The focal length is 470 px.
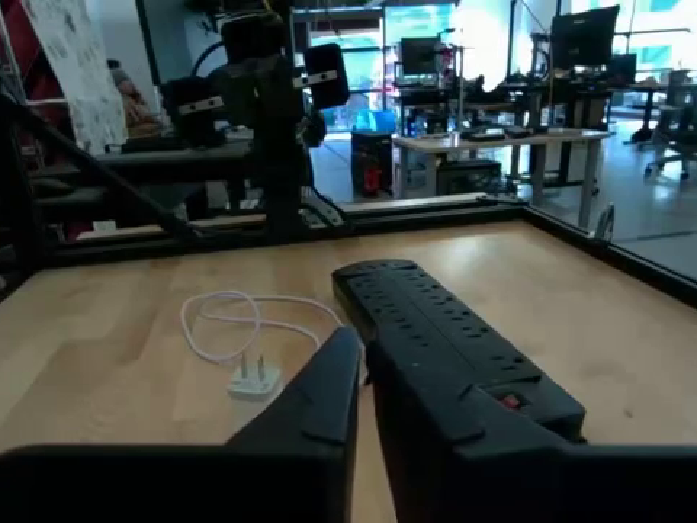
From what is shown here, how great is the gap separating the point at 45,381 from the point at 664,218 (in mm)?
4099

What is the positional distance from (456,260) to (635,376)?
10.59 inches

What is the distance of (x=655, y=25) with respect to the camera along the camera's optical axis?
4764 millimetres

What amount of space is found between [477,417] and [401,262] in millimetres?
468

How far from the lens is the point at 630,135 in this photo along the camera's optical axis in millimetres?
5383

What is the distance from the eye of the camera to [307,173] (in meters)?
0.665

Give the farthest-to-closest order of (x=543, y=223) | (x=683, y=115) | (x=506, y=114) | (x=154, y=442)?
(x=683, y=115) → (x=506, y=114) → (x=543, y=223) → (x=154, y=442)

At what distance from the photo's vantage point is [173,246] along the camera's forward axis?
2.187 ft

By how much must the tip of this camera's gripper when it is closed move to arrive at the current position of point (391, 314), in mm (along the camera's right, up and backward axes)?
(33, -27, -305)

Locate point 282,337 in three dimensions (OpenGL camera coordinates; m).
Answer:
(-0.063, -0.072, -0.443)

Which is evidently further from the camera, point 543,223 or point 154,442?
point 543,223

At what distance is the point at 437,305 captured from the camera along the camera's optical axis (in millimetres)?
427

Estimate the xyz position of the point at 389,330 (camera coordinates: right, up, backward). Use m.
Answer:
(0.032, -0.056, -0.384)

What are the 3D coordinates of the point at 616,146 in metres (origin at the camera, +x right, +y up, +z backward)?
(3.089, 1.337, -5.646)

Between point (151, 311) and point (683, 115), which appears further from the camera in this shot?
point (683, 115)

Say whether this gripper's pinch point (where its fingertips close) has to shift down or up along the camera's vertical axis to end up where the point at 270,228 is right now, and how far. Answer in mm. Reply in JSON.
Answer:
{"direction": "up", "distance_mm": 67}

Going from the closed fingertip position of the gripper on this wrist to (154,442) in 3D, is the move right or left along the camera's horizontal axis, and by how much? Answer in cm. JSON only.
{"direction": "left", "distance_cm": 13.6}

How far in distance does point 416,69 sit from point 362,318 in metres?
4.368

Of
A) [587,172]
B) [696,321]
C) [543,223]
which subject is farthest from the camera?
[587,172]

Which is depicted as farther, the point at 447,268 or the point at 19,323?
the point at 447,268

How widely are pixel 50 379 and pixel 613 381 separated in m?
0.456

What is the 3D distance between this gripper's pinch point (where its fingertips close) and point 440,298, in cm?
34.3

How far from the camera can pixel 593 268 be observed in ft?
1.903

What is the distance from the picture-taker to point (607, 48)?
3.435 m

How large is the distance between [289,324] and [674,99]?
18.126ft

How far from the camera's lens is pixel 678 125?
15.479ft

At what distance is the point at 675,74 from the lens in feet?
15.161
